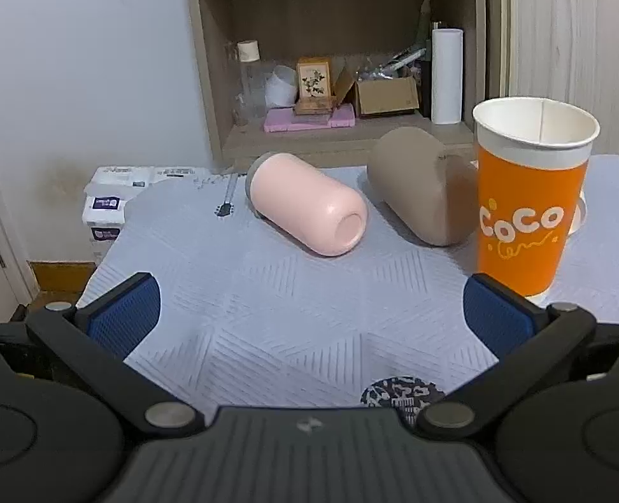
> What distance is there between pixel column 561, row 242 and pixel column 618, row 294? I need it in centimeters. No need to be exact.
9 centimeters
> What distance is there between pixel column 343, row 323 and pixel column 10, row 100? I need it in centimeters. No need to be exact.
125 centimeters
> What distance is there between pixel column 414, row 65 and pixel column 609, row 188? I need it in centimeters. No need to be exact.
57 centimeters
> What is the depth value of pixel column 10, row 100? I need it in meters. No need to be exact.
1.10 meters
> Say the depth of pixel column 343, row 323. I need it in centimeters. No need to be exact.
33 centimeters
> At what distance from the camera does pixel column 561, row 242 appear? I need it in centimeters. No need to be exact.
29 centimeters
